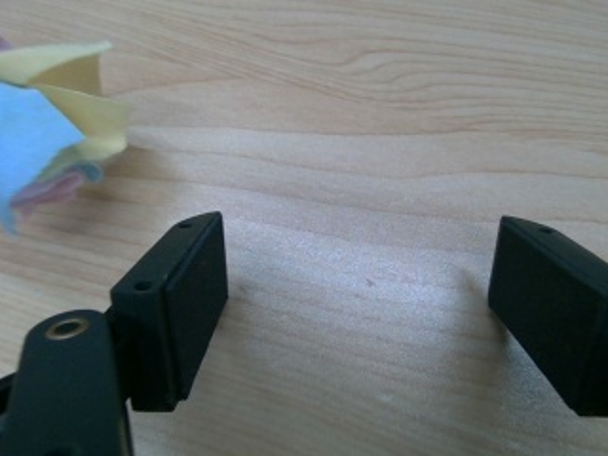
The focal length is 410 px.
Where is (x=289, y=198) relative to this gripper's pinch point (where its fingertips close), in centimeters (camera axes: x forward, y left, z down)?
(0.6, 1.8, -1.5)

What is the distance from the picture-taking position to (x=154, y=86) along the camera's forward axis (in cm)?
14.1

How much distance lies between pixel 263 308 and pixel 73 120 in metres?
0.064

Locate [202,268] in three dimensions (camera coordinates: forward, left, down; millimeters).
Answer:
(78, 19, 8)

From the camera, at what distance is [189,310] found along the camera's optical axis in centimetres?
7.1

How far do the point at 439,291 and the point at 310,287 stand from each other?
0.033 m

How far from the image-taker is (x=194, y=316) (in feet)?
0.243

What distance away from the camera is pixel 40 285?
0.110 m

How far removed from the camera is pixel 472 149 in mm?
123

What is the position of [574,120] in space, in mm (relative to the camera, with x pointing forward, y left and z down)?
(127, -86, -34)

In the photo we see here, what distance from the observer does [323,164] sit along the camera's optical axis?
0.123 m

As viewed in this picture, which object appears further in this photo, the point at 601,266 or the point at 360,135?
the point at 360,135

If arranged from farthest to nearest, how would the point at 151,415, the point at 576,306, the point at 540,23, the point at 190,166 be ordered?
1. the point at 540,23
2. the point at 190,166
3. the point at 151,415
4. the point at 576,306

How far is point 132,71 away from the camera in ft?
0.476

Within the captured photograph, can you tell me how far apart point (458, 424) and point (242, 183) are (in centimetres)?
8.3

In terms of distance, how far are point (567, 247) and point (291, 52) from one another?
0.112 meters

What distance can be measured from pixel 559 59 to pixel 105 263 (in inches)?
6.31

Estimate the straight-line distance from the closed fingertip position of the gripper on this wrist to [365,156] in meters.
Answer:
0.030

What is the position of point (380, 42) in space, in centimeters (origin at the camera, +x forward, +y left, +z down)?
(14.7, -2.8, -6.7)

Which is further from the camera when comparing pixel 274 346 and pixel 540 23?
pixel 540 23

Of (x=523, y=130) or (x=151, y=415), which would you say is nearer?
(x=151, y=415)

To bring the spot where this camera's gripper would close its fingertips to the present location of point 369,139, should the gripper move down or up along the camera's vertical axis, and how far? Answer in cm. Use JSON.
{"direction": "up", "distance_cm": 3.4}

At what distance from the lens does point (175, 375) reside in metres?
0.068

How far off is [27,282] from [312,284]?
0.074 metres

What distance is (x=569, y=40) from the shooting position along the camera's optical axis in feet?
0.474

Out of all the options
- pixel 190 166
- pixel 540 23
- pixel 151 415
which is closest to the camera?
pixel 151 415

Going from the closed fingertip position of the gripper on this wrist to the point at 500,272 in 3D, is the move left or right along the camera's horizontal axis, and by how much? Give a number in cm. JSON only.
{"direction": "right", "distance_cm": 2.7}
